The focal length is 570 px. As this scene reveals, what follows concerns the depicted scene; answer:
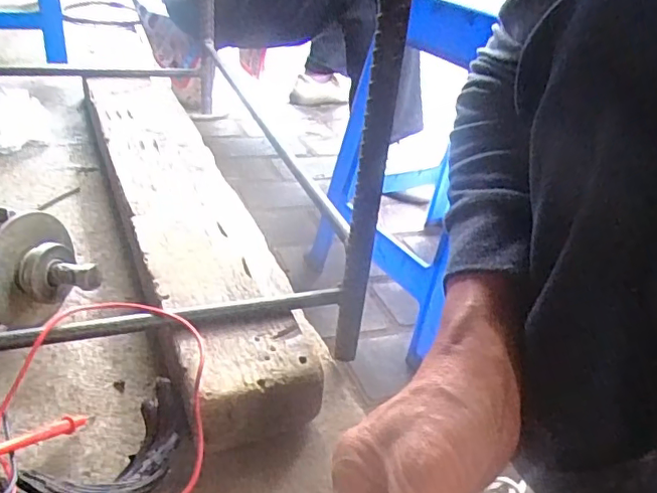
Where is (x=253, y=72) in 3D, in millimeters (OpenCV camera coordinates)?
(-228, -522, 1716)

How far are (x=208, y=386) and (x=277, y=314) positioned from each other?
91 mm

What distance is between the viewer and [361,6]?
1145 millimetres

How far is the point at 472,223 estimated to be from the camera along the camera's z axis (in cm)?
34.8

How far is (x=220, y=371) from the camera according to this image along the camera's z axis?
1.260ft

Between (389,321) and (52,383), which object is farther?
(389,321)

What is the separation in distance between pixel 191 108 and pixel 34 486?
4.695 feet

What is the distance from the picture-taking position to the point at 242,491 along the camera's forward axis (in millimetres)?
380

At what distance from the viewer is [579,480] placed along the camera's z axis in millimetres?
307

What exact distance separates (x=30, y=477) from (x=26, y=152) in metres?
0.556

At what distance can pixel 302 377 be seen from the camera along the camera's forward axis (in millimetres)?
395

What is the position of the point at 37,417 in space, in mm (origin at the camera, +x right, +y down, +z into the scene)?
(-213, 125, 410)

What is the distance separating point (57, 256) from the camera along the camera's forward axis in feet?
1.525

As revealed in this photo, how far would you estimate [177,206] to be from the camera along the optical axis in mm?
572

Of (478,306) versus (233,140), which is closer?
(478,306)

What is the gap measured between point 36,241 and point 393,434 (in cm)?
34.4

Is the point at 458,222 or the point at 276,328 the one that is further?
the point at 276,328

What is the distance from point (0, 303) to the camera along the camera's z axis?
443mm

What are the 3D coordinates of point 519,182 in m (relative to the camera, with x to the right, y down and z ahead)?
(0.114, -0.038, 0.346)

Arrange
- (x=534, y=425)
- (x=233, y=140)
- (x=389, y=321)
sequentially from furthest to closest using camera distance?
(x=233, y=140) → (x=389, y=321) → (x=534, y=425)

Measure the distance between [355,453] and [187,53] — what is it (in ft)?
4.799

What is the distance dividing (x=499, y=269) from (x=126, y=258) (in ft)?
1.338

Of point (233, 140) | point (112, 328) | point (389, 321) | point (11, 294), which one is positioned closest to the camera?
point (112, 328)
